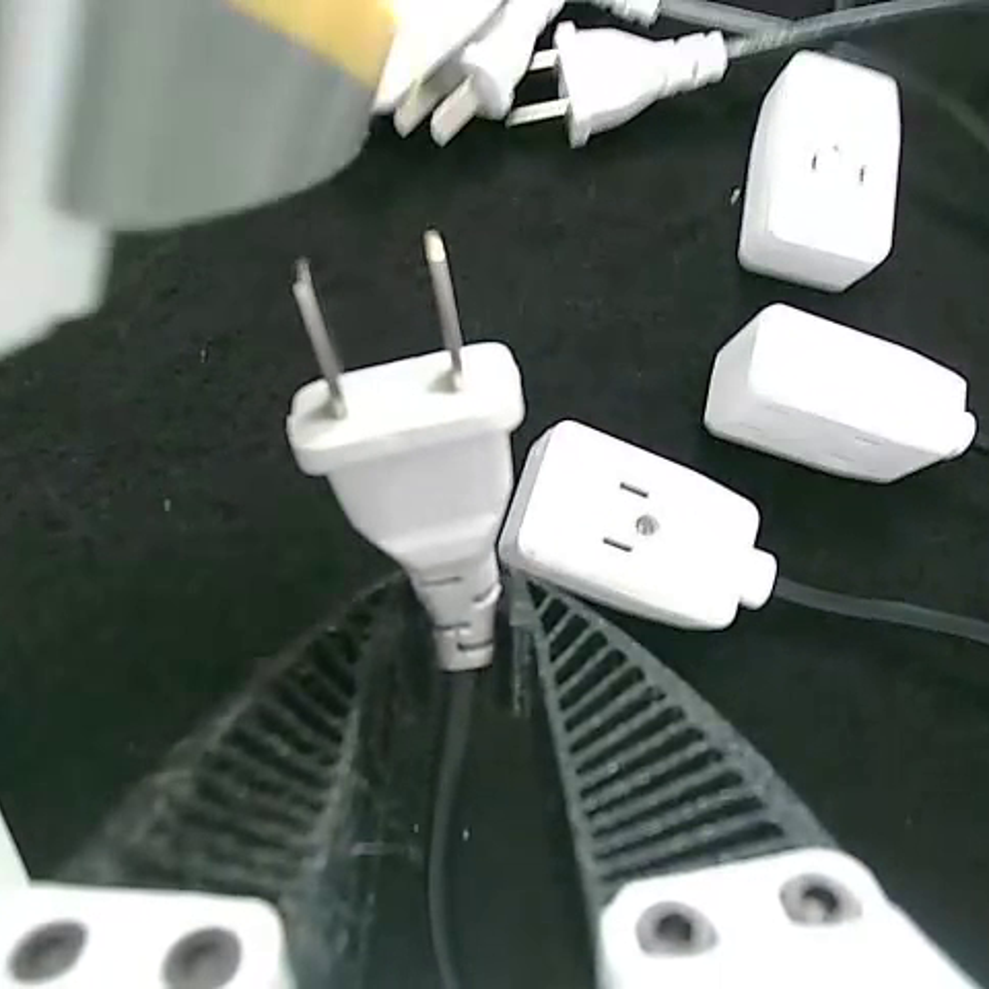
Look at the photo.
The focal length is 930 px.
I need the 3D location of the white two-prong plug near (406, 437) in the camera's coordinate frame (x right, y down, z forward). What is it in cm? (-1.4, -0.5, 10.4)
